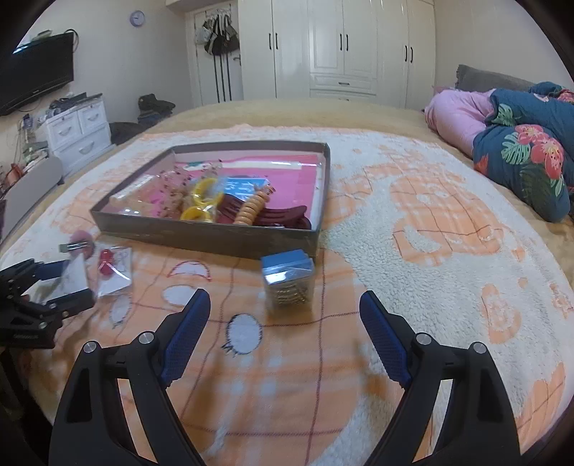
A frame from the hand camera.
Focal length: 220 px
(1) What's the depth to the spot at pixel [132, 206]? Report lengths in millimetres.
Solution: 214 mm
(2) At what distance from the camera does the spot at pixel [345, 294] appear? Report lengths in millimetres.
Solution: 157 mm
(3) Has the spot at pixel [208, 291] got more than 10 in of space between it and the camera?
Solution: no
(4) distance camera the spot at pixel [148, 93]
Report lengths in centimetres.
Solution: 177.2 cm
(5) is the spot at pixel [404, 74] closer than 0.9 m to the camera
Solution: no
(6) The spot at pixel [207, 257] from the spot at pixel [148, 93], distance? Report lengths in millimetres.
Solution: 2733 mm
